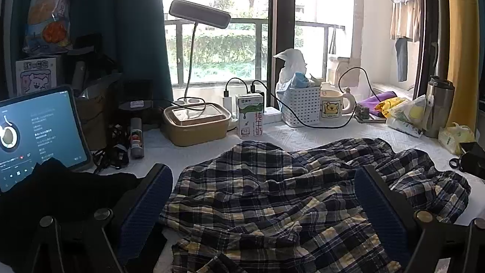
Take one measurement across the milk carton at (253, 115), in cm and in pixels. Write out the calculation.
Real span ≈ 6.7 cm
Edges: (236, 115), (263, 115)
Span in pixels = 263 − 236 = 27 px
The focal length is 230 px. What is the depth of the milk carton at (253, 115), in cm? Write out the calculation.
Depth = focal length × real span ÷ span in pixels = 230 × 6.7 ÷ 27 = 57.1 cm
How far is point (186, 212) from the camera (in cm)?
27.9
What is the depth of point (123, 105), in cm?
44.8
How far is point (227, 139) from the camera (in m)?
0.563
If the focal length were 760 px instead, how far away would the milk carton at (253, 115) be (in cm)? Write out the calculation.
Depth = focal length × real span ÷ span in pixels = 760 × 6.7 ÷ 27 = 188.6 cm
